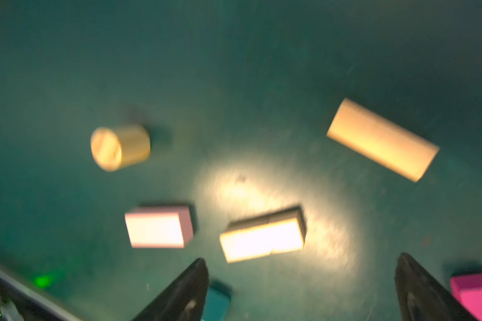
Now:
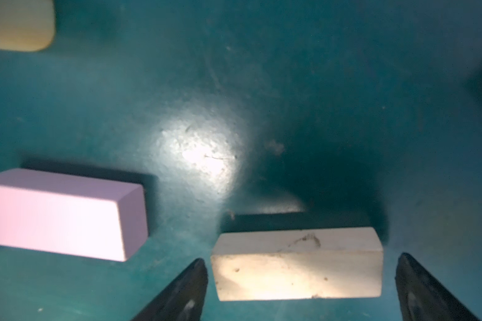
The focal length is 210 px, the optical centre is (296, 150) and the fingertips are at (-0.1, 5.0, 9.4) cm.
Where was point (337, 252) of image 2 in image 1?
[276, 224]
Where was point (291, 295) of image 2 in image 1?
[259, 252]
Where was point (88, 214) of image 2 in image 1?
[167, 223]
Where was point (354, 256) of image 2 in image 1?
[284, 224]
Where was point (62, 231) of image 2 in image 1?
[157, 233]
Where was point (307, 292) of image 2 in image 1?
[267, 250]
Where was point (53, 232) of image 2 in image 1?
[153, 234]
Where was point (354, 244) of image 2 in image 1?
[285, 219]
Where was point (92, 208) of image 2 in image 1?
[168, 220]
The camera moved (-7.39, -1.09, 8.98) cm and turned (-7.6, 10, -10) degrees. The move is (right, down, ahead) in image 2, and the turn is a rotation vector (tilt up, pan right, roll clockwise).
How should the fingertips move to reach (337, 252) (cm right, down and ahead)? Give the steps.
Match in image 1: (276, 224)
Lens distortion: small
With the camera's turn undone = (276, 224) rotated by (7.6, -10, 10) degrees = (229, 188)
Parallax in x = 229 - 337 = -108 px
Pixels from centre = 229 - 296 = -67 px
Depth = (focal length * move right - pixels from centre * move ahead) / parallax = (210 * (-7.39) - (-67) * 8.98) / (-108) = (-1551.9 - (-601.66)) / (-108) = -950.24 / (-108) = 8.8 cm
Right of the camera: about 1.7 cm
Down from the camera: about 4.0 cm
From the fingertips = (right, down, depth) - fingertips = (1.7, 4.0, 8.8) - (-0.1, 5.0, 9.4) = (1.8, -1.0, -0.6) cm
Between the fingers? maybe
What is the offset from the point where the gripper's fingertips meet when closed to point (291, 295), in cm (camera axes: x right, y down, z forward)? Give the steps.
Match in image 1: (259, 252)
Lens distortion: small
With the camera's turn undone = (259, 252) rotated by (7.6, -10, 10) degrees = (208, 213)
Parallax in x = 208 - 291 = -83 px
Pixels from centre = 208 - 296 = -88 px
Depth = (focal length * move right - pixels from centre * move ahead) / parallax = (210 * (-7.39) - (-88) * 8.98) / (-83) = (-1551.9 - (-790.24)) / (-83) = -761.66 / (-83) = 9.2 cm
Right of the camera: about -0.3 cm
Down from the camera: about 6.0 cm
From the fingertips = (right, down, depth) - fingertips = (-0.3, 6.0, 9.2) - (-0.1, 5.0, 9.4) = (-0.2, 1.0, -0.2) cm
Between the fingers? yes
